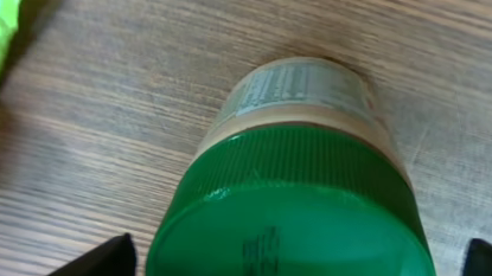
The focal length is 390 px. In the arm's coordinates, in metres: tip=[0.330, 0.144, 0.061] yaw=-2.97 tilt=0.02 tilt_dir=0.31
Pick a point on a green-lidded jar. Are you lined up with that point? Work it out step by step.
Green-lidded jar: pixel (293, 198)
Going straight down, the gripper lands at: (297, 256)
Offset right in the image ≈ -0.001 m
Offset up in the image ≈ 0.025 m
Image right, in the arm's axes = (cos(yaw), sin(yaw)) = (cos(-2.97), sin(-2.97)) = (-0.985, -0.171)
Image up, in the arm's axes = (-sin(yaw), cos(yaw)) = (0.171, -0.985)
Move = offset right * image right + offset up * image up = -0.001 * (-0.985, -0.171) + 0.025 * (0.171, -0.985) = (0.005, -0.024) m
New position = tip + move = (0.330, 0.144) + (0.005, -0.024) = (0.335, 0.120) m
Length of the move = sqrt(0.005^2 + (-0.024)^2) = 0.025 m
Lined up (within 0.02 m)? 0.025 >= 0.02, so no
